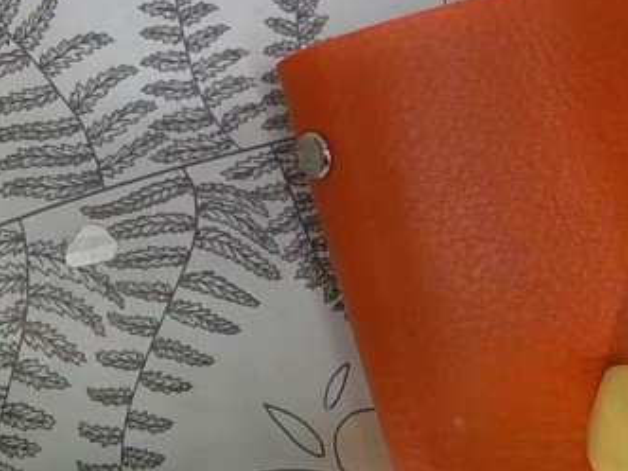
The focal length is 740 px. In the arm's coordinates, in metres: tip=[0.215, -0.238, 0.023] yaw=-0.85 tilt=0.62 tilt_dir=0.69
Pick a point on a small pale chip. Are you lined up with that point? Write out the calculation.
Small pale chip: at (93, 243)
Going straight down, the gripper lands at: (226, 396)
Gap right in the image ~ -0.019 m
Gap up in the image ~ 0.022 m
Image right, in the arm's axes = (cos(yaw), sin(yaw)) = (cos(-0.85), sin(-0.85)) = (0.660, -0.751)
Image up, in the arm's axes = (-sin(yaw), cos(yaw)) = (0.751, 0.660)
Move = gap right * image right + gap up * image up = -0.019 * (0.660, -0.751) + 0.022 * (0.751, 0.660) = (0.004, 0.029) m
New position = tip + move = (0.215, -0.238) + (0.004, 0.029) = (0.219, -0.209) m
Distance to move = sqrt(0.004**2 + 0.029**2) = 0.029 m
Lined up (within 0.02 m)? 0.029 >= 0.02, so no
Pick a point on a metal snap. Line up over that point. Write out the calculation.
Metal snap: at (314, 156)
Going straight down, the gripper lands at: (226, 396)
Gap right in the image ~ 0.013 m
Gap up in the image ~ 0.033 m
Image right, in the arm's axes = (cos(yaw), sin(yaw)) = (cos(-0.85), sin(-0.85)) = (0.660, -0.751)
Image up, in the arm's axes = (-sin(yaw), cos(yaw)) = (0.751, 0.660)
Move = gap right * image right + gap up * image up = 0.013 * (0.660, -0.751) + 0.033 * (0.751, 0.660) = (0.033, 0.012) m
New position = tip + move = (0.215, -0.238) + (0.033, 0.012) = (0.248, -0.226) m
Distance to move = sqrt(0.033**2 + 0.012**2) = 0.035 m
Lined up before moving (within 0.02 m)? 0.035 >= 0.02, so no
